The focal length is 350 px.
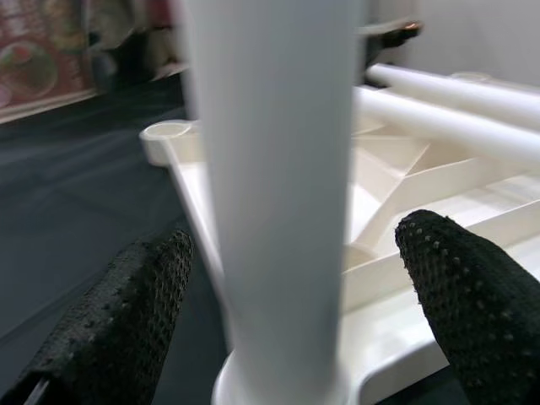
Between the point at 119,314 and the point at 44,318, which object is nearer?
the point at 119,314

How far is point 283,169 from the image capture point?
0.234ft

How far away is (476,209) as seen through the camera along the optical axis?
26.4 cm

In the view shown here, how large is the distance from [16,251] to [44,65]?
47.6 cm

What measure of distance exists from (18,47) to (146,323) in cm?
69.6

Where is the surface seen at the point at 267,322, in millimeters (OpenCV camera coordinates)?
(-1, 31, 92)

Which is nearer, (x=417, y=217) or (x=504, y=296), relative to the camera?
(x=504, y=296)

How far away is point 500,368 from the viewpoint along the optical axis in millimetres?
62

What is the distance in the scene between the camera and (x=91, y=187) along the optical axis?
0.353m

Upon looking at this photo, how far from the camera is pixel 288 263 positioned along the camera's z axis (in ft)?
0.271

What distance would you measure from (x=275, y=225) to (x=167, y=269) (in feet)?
0.089

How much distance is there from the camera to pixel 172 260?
0.274ft

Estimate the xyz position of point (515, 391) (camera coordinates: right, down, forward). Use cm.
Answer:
(4.4, 3.3, 6.1)

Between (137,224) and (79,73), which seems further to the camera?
(79,73)

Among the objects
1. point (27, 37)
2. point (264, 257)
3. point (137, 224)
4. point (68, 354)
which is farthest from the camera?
point (27, 37)

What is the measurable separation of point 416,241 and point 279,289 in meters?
0.038

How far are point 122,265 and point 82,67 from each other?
0.722 meters

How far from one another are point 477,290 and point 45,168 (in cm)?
45.2

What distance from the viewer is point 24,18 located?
55.7 cm

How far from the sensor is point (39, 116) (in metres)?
0.572

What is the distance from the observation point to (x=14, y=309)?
0.225 meters

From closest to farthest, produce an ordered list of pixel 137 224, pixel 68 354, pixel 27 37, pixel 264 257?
1. pixel 68 354
2. pixel 264 257
3. pixel 137 224
4. pixel 27 37

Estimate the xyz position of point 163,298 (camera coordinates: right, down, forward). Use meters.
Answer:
(-0.024, 0.020, 0.076)
